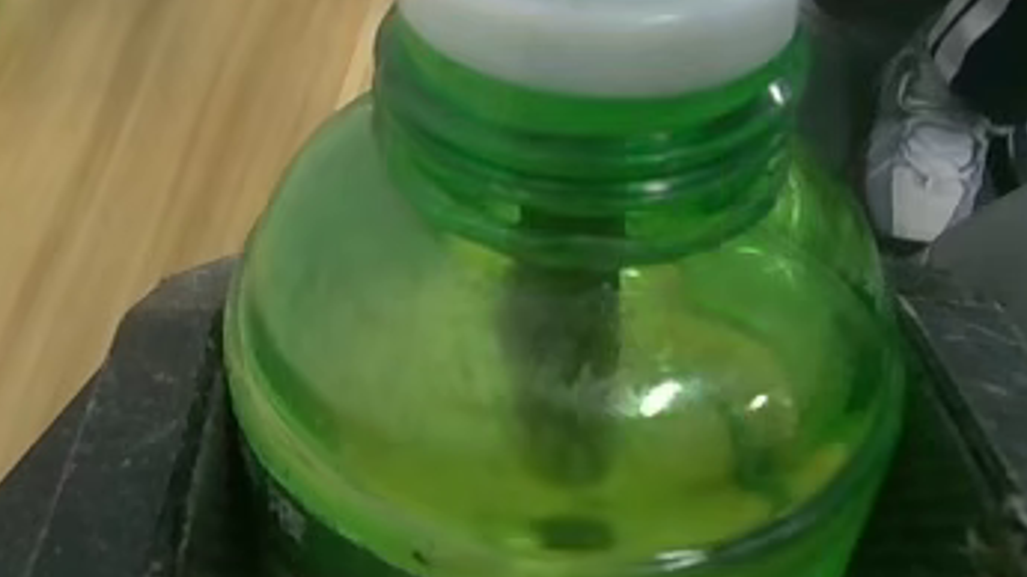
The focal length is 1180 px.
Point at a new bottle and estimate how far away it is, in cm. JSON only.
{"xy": [558, 414], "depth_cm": 6.3}
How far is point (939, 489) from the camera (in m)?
0.068
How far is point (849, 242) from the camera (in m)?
0.072
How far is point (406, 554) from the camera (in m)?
0.065
